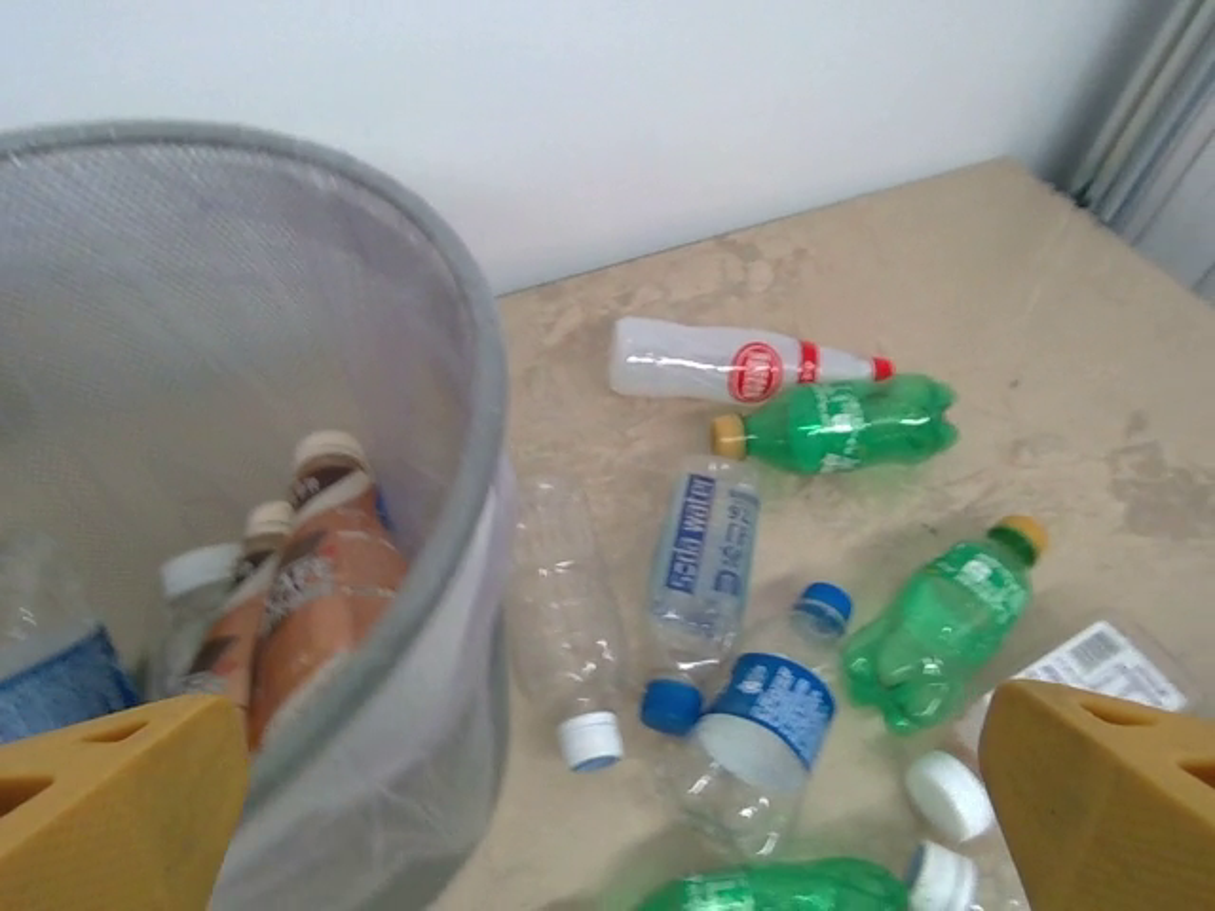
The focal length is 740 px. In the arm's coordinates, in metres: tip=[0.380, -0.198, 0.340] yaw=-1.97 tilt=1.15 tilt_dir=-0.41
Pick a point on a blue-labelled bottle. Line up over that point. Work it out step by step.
Blue-labelled bottle: at (59, 687)
Spot straight below the gripper: below the picture
Gap right in the picture: about -0.202 m
Gap up in the picture: about 0.073 m
Picture right, in the arm's axes = (cos(yaw), sin(yaw)) = (cos(-1.97), sin(-1.97)) = (-0.389, -0.921)
Picture up, in the arm's axes = (-sin(yaw), cos(yaw)) = (0.921, -0.389)
Move = gap right * picture right + gap up * picture up = -0.202 * (-0.389, -0.921) + 0.073 * (0.921, -0.389) = (0.146, 0.158) m
Goal = tip + move = (0.380, -0.198) + (0.146, 0.158) = (0.526, -0.040) m
Length of the move = sqrt(0.146^2 + 0.158^2) = 0.215 m
Lined up already (within 0.02 m)? 0.215 >= 0.02, so no
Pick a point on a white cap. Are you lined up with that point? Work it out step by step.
White cap: at (591, 739)
Spot straight below the gripper: below the picture
Gap right in the picture: about 0.003 m
Gap up in the picture: about 0.089 m
Picture right, in the arm's axes = (cos(yaw), sin(yaw)) = (cos(-1.97), sin(-1.97)) = (-0.389, -0.921)
Picture up, in the arm's axes = (-sin(yaw), cos(yaw)) = (0.921, -0.389)
Move = gap right * picture right + gap up * picture up = 0.003 * (-0.389, -0.921) + 0.089 * (0.921, -0.389) = (0.081, -0.037) m
Goal = tip + move = (0.380, -0.198) + (0.081, -0.037) = (0.461, -0.235) m
Length of the move = sqrt(0.081^2 + (-0.037)^2) = 0.089 m
Lined up (within 0.02 m)? 0.089 >= 0.02, so no
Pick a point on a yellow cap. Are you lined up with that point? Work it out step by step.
Yellow cap: at (728, 437)
Spot straight below the gripper: below the picture
Gap right in the picture: about 0.088 m
Gap up in the picture: about 0.280 m
Picture right, in the arm's axes = (cos(yaw), sin(yaw)) = (cos(-1.97), sin(-1.97)) = (-0.389, -0.921)
Picture up, in the arm's axes = (-sin(yaw), cos(yaw)) = (0.921, -0.389)
Move = gap right * picture right + gap up * picture up = 0.088 * (-0.389, -0.921) + 0.280 * (0.921, -0.389) = (0.224, -0.190) m
Goal = tip + move = (0.380, -0.198) + (0.224, -0.190) = (0.604, -0.388) m
Length of the move = sqrt(0.224^2 + (-0.190)^2) = 0.294 m
Lined up (within 0.02 m)? 0.294 >= 0.02, so no
